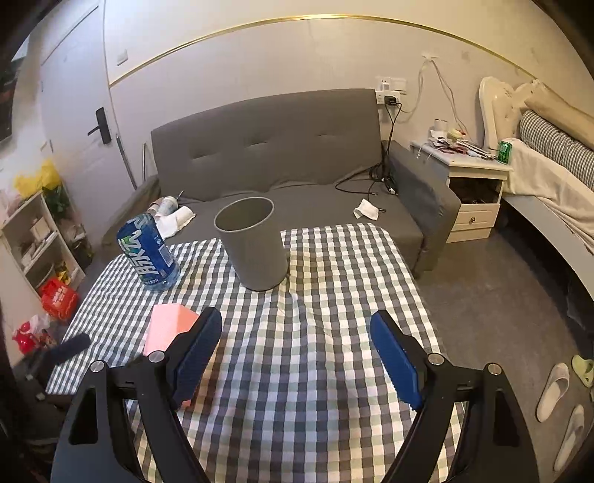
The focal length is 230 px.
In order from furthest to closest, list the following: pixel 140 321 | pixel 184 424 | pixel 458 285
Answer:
pixel 458 285 → pixel 140 321 → pixel 184 424

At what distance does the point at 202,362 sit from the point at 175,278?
0.913 ft

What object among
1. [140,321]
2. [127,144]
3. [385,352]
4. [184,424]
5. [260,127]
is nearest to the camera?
[385,352]

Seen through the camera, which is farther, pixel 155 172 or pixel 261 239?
pixel 155 172

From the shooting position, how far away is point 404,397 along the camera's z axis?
6.1cm

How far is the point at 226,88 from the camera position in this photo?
88.4cm

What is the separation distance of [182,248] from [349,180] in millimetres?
834

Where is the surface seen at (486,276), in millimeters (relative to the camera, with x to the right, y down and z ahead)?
(910, 128, 813)

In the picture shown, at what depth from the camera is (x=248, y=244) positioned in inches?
9.26

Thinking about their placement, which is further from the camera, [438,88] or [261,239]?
[438,88]

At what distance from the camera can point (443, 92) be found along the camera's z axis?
836 mm

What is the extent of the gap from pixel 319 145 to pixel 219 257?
0.802 meters

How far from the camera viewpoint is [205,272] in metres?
0.327

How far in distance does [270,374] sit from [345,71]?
119.7cm

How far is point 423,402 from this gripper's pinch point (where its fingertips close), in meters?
0.088

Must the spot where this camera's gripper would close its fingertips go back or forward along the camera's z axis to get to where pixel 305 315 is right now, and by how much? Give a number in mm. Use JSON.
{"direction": "forward", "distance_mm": 115}

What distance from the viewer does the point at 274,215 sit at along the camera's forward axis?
0.792ft

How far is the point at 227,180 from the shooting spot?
103.9 centimetres

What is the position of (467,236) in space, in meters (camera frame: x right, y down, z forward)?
(0.921, -0.072, 0.989)

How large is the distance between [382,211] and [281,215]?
0.375 metres

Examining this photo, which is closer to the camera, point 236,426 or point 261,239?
point 236,426

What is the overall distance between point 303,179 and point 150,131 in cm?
92.6

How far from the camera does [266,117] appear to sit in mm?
902

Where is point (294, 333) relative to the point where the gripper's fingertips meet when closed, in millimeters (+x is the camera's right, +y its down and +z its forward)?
(-3, 54, 107)

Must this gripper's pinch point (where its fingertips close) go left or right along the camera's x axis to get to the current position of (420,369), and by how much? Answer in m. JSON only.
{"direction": "right", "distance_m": 0.041}

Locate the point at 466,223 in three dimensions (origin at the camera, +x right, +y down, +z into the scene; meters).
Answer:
(0.872, -0.134, 0.942)

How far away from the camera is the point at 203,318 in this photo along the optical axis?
99mm
